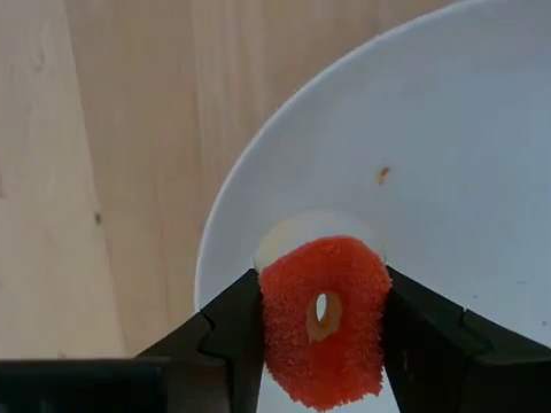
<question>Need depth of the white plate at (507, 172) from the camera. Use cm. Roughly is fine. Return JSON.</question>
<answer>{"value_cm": 11}</answer>
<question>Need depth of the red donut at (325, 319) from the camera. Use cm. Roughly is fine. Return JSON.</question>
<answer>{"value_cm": 9}</answer>
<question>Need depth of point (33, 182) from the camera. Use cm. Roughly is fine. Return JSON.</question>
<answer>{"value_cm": 16}</answer>
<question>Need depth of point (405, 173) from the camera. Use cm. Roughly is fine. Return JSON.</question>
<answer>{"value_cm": 11}</answer>
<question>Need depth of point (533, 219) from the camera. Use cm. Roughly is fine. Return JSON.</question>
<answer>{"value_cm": 11}</answer>
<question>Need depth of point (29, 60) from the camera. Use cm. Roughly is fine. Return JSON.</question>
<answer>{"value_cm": 14}</answer>
